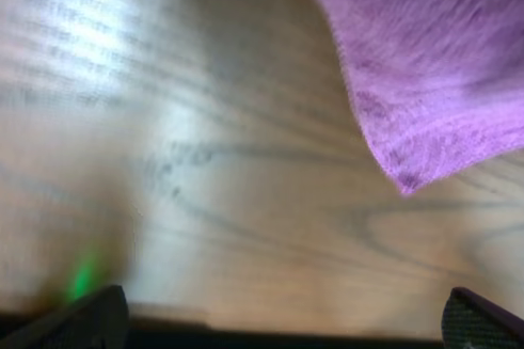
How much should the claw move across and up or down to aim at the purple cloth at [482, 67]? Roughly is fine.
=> 77 mm right, 53 mm up
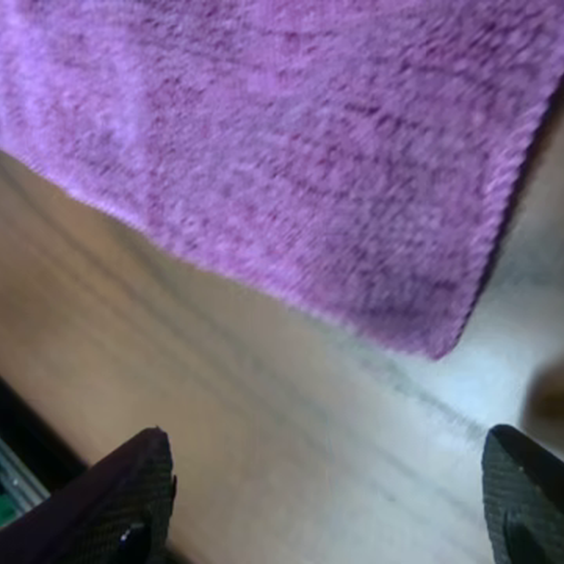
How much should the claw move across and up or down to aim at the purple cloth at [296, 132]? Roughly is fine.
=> 5 mm left, 55 mm up
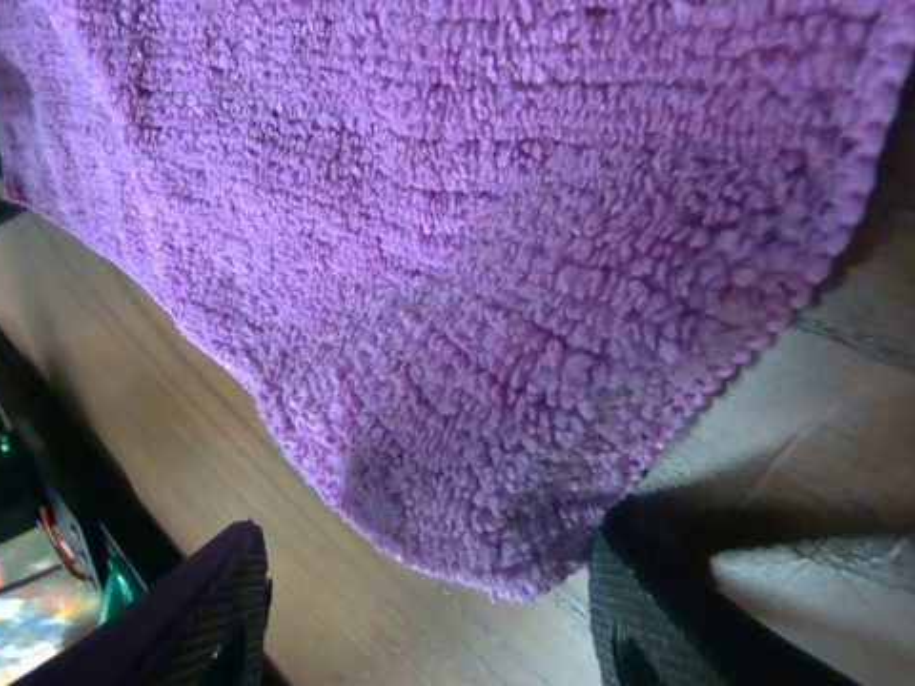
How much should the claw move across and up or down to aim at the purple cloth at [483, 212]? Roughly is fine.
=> 8 mm right, 52 mm up
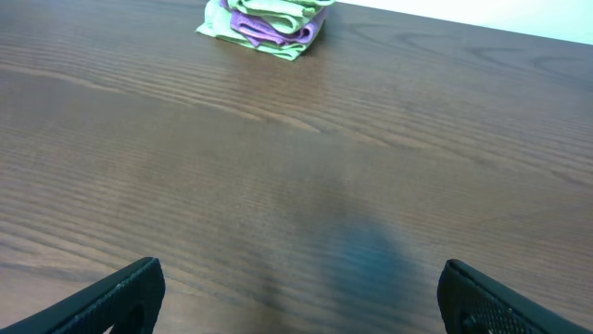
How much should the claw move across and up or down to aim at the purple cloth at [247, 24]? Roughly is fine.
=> 64 mm left, 68 mm up
